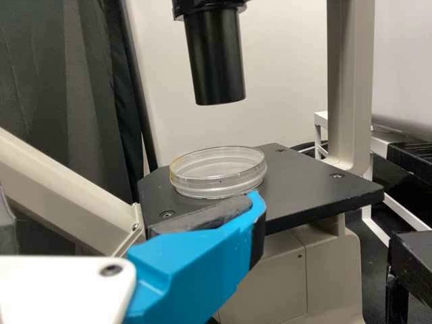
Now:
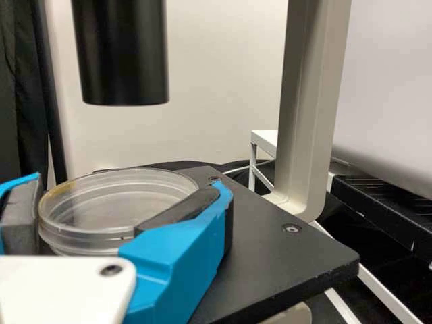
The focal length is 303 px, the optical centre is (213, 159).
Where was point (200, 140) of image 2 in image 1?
[269, 128]
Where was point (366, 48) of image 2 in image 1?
[410, 29]
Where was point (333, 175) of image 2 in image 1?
[387, 143]
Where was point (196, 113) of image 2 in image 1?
[264, 103]
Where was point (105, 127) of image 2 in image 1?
[186, 124]
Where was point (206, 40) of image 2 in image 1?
[269, 34]
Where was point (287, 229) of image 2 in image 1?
[334, 176]
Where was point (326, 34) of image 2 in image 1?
[355, 31]
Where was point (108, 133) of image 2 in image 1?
[188, 129]
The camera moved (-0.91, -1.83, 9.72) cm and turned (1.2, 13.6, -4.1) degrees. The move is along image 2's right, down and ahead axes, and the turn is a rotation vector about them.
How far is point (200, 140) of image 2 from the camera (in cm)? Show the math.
Match in image 1: (269, 128)
Lens distortion: small
Without the rotation = (269, 128) rotated by (-1.2, -13.6, 4.1) degrees = (198, 136)
Shift in y = 136 - 140 = -4 px, too small to triangulate
Depth by eye ≈ 104.6 cm
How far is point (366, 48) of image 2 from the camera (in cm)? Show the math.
Match in image 1: (410, 29)
Lens distortion: small
Without the rotation = (410, 29) rotated by (-1.2, -13.6, 4.1) degrees = (326, 61)
Shift in x = 326 - 366 = -40 px
Pixels from centre = 326 - 213 = 113 px
Depth = (focal length · move right - pixels from centre · move ahead) / shift = (303 · (-0.91) - 113 · 9.72) / (-40) = (-275.73 - 1098.36) / (-40) = -1374.09 / (-40) = 34.4 cm
